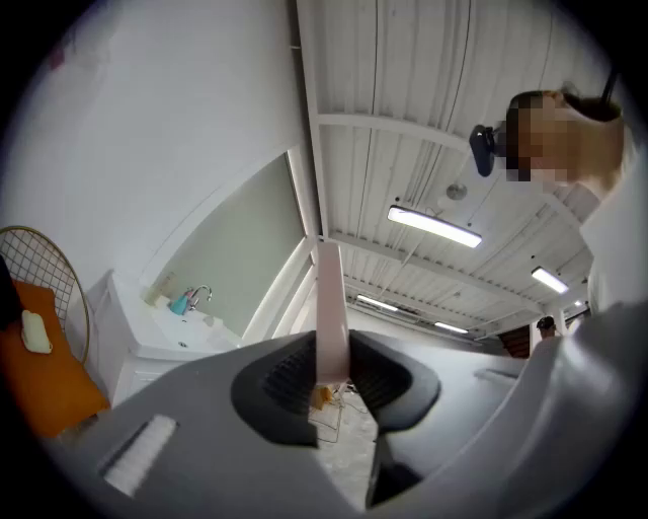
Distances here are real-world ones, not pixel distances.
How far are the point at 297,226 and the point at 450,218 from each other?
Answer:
2.16 metres.
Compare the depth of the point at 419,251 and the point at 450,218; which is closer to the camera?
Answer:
The point at 450,218.
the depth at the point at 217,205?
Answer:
0.87 metres.
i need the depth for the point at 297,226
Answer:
2.34 metres.
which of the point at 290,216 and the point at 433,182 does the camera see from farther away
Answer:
The point at 290,216.
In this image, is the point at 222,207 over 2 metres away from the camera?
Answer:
Nope.
